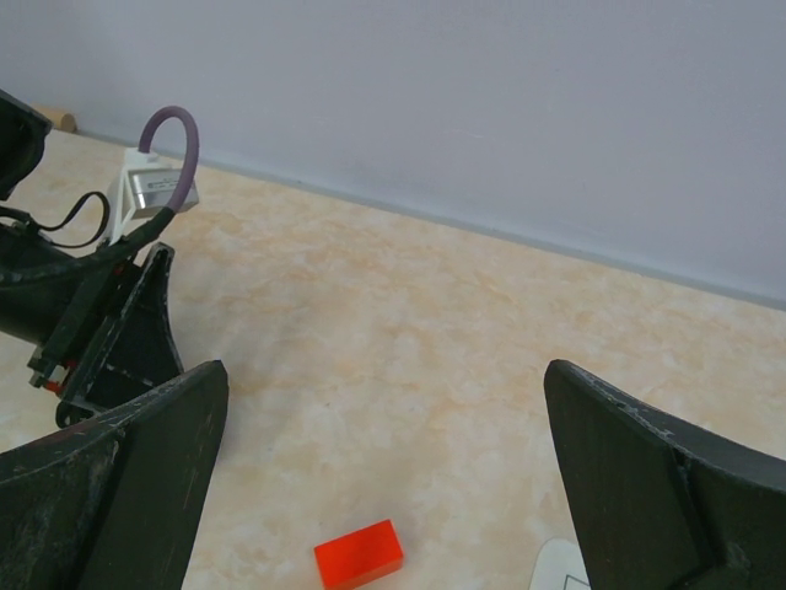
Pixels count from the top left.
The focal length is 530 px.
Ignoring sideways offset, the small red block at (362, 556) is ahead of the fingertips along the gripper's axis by 0.7 cm.
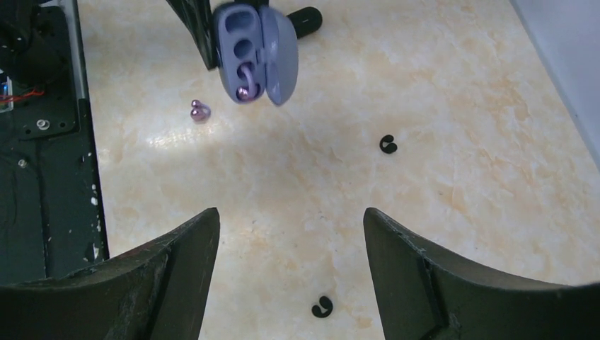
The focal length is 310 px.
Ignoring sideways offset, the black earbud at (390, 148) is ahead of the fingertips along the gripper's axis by 22.2 cm.
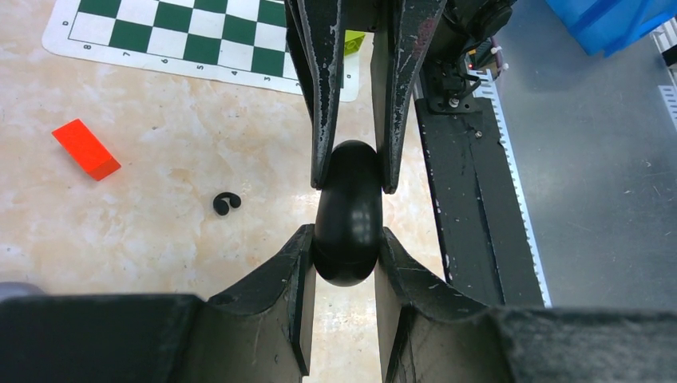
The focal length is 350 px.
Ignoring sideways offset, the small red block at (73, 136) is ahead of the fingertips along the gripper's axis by 15.4 cm.
